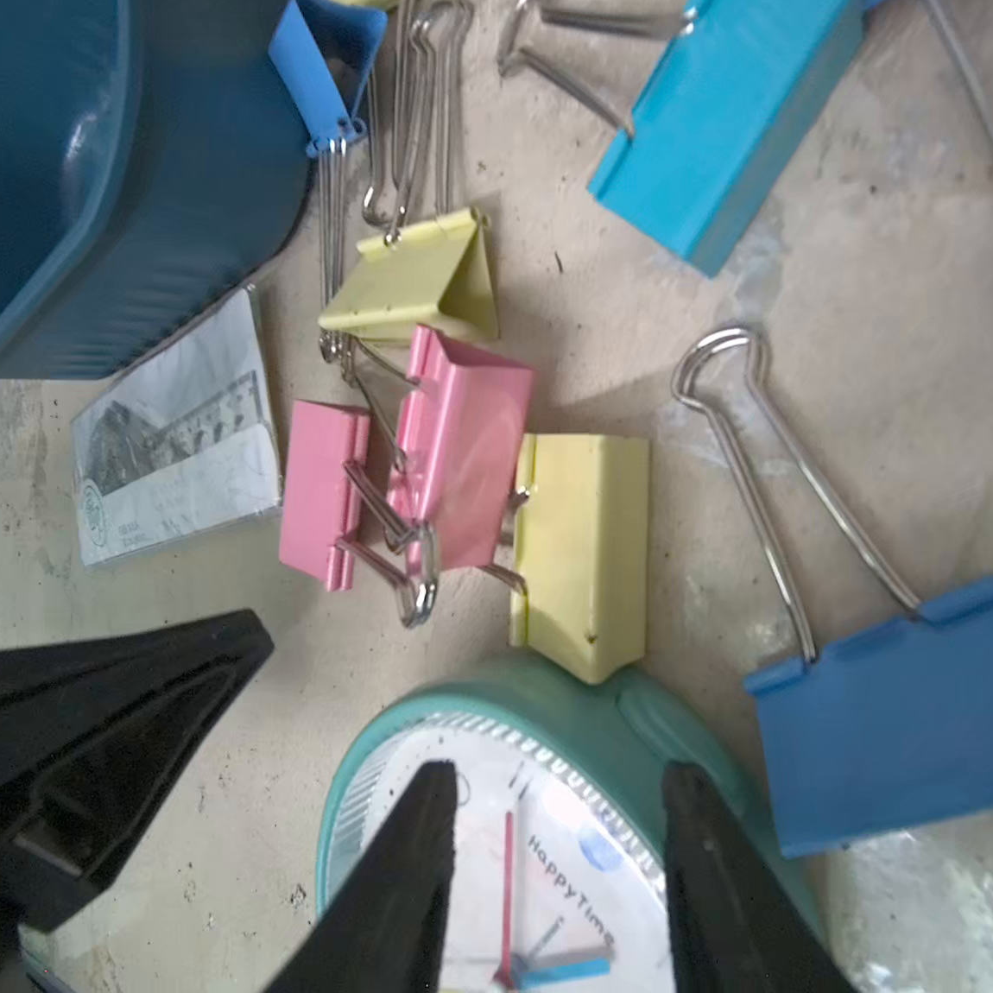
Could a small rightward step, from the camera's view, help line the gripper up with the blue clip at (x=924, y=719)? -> Yes
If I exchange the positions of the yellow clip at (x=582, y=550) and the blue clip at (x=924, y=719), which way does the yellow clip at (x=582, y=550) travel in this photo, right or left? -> Right
